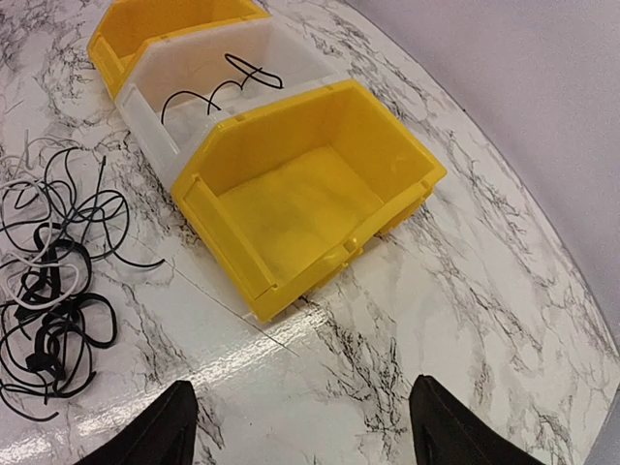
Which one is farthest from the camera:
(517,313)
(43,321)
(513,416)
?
(517,313)

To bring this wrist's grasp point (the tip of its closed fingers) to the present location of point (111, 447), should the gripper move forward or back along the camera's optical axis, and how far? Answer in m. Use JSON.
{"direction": "back", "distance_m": 0.038}

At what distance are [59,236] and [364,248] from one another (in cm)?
25.3

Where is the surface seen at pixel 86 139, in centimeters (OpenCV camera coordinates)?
(-20.8, -8.8, 26.8)

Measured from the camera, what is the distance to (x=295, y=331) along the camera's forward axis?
240 millimetres

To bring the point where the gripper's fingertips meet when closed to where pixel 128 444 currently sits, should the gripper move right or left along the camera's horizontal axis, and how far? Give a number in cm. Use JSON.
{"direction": "left", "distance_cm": 4.0}

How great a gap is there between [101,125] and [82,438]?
27.7 centimetres

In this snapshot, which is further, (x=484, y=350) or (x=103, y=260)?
(x=484, y=350)

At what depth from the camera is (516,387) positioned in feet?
0.853

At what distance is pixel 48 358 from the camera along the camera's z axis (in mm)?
146

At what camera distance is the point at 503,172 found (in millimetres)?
412

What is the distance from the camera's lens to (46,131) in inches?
10.25

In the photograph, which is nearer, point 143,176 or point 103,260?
point 103,260

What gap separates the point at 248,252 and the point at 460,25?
48.8cm

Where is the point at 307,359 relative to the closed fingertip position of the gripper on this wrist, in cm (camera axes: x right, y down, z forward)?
(0.3, 4.3, 13.8)

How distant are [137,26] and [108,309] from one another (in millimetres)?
315

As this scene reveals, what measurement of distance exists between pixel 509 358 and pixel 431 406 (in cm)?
26.9

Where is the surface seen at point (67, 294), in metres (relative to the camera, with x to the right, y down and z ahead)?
(-0.157, 0.043, 0.183)

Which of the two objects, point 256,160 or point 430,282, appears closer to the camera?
point 256,160

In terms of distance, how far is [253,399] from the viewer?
20.8cm

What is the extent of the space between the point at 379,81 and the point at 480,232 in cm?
24.5

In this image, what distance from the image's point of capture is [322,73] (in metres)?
0.288

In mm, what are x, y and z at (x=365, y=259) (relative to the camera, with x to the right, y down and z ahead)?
(55, 25, 285)

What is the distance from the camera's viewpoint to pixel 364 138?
0.957 ft

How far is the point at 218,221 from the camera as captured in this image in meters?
0.218

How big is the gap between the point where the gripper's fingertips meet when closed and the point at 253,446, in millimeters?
140

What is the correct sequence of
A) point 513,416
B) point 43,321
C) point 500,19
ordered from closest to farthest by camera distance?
point 43,321 → point 513,416 → point 500,19
